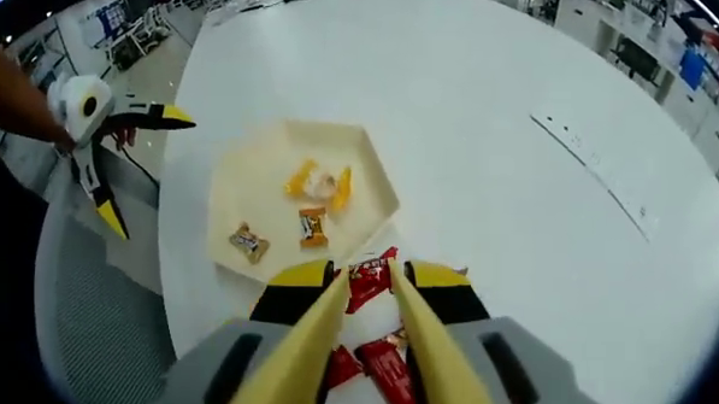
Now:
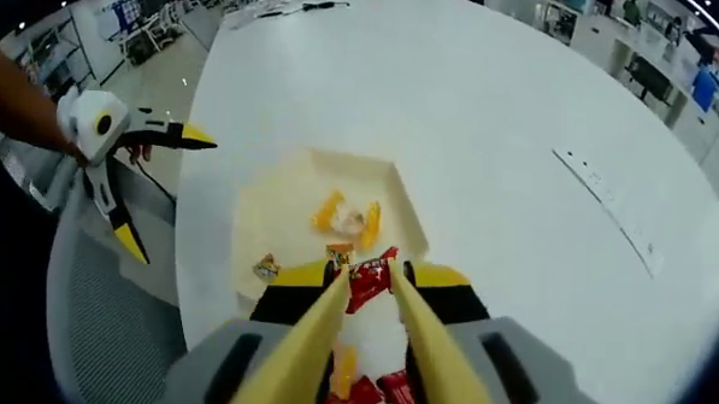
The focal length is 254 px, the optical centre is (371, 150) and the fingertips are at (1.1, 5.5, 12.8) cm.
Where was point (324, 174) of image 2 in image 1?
[299, 145]
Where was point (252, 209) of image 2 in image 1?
[229, 182]
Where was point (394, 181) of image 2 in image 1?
[367, 148]
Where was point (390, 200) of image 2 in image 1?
[363, 167]
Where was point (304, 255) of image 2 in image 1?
[278, 222]
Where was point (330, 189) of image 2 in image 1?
[304, 159]
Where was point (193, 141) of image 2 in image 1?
[173, 121]
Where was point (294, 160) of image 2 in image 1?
[269, 133]
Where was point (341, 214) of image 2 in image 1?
[313, 178]
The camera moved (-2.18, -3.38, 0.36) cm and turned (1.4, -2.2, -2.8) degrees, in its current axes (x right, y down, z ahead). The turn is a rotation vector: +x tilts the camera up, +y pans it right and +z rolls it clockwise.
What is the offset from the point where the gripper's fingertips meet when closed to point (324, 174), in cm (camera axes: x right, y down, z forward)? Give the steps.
In image 1: (299, 145)
Lens distortion: small
Without the rotation = (299, 145) rotated by (-1.4, 2.2, 2.8) degrees = (310, 148)
Shift in y = 148 − 174 = -26 px
Pixels from centre = 148 − 150 = -2 px
Depth = (focal length × move down − pixels from centre × move ahead) ÷ shift = (254 × (-3.38) − (-2) × 0.36) ÷ (-26) = (-858.52 − (-0.72)) ÷ (-26) = -857.8 ÷ (-26) = 33.0 cm
Right of the camera = (x − centre x) × depth ÷ focal length = (324 − 371) × 33.0 ÷ 254 = -6.1 cm
Down from the camera = (y − centre y) × depth ÷ focal length = (174 − 150) × 33.0 ÷ 254 = 3.1 cm
From the fingertips = (right, down, depth) − fingertips = (-6.1, 3.1, 33.0) − (1.1, 5.5, 12.8) = (-7.2, -2.4, 20.2) cm
Would the fingertips close on that exact spot? no
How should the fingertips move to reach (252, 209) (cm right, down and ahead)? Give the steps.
In image 1: (229, 182)
Lens distortion: too large to triangulate
Depth by eye ≈ 27.8 cm
Right of the camera ≈ -14.4 cm
Down from the camera ≈ 7.1 cm
From the fingertips = (right, down, depth) − fingertips = (-14.4, 7.1, 27.8) − (1.1, 5.5, 12.8) = (-15.5, 1.6, 15.0) cm
Would the fingertips close on that exact spot? no
